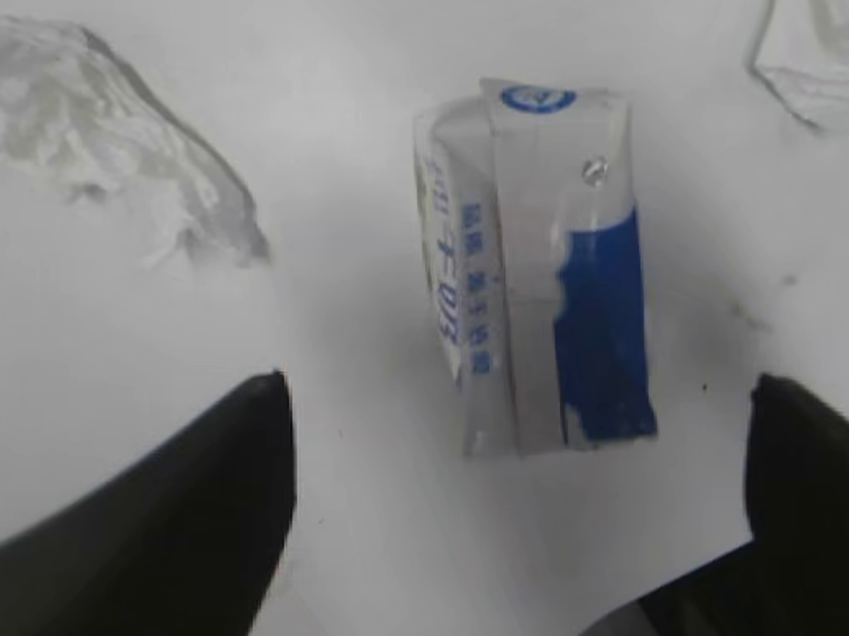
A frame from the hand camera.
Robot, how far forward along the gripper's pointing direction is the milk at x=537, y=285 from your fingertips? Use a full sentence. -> Measured along the approach axis, the fingertips are short of the milk at x=537, y=285 by 3.5 cm.
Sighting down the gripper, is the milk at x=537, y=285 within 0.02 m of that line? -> yes
